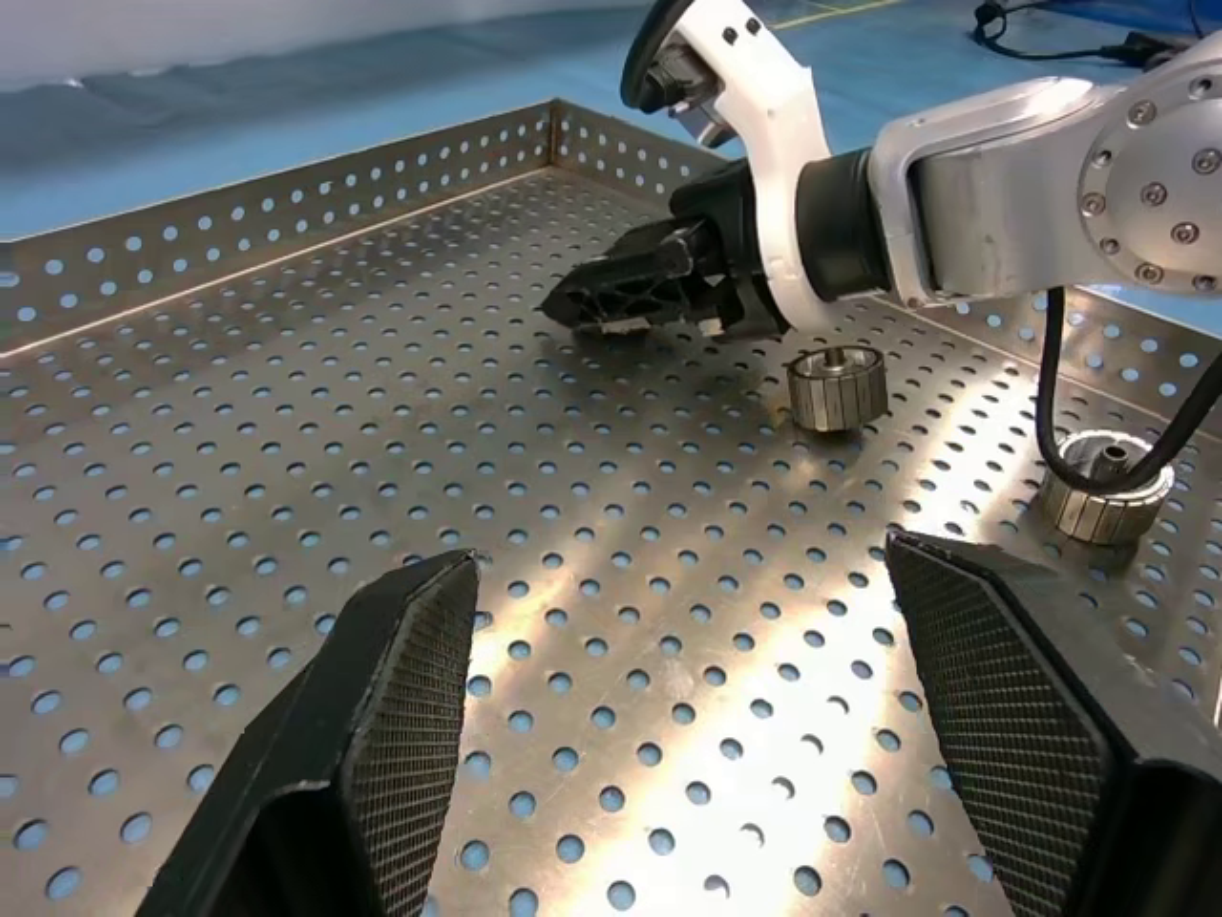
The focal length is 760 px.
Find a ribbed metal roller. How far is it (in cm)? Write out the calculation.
Location: (837, 383)
Opposite edges: (790, 392), (885, 385)
Span in the image = √((885 − 790)² + (392 − 385)²) = 95 px
True span ≈ 3.4 cm
Distance = focal length × true span ÷ span in the image = 760 × 3.4 ÷ 95 = 27.2 cm
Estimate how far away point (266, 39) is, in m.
0.570
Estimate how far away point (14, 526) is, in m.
0.213
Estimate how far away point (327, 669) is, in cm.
7.3
